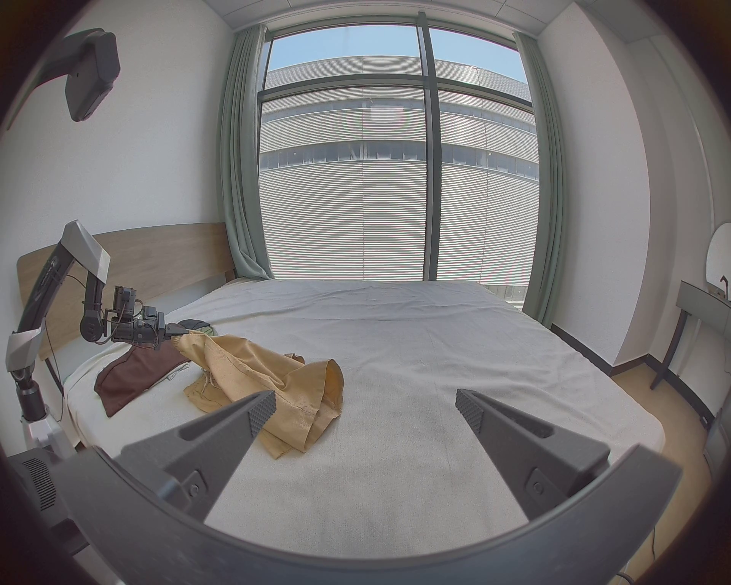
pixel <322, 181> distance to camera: 136.8 cm
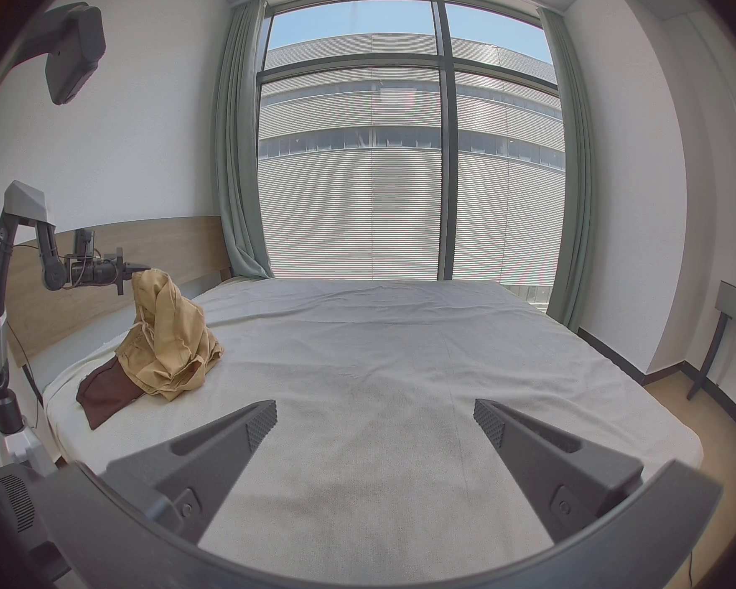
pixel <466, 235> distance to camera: 137.4 cm
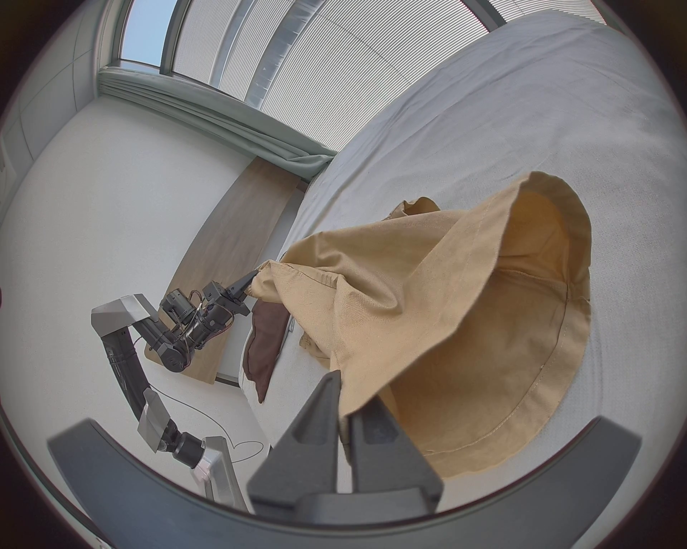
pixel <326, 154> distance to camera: 114.1 cm
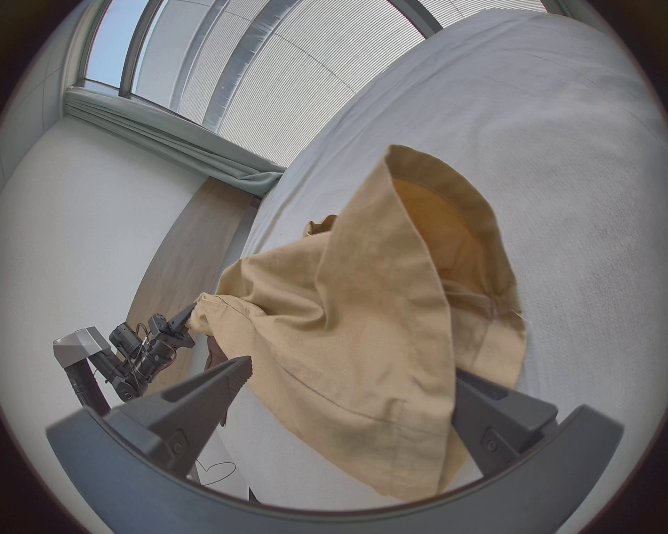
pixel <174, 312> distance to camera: 72.9 cm
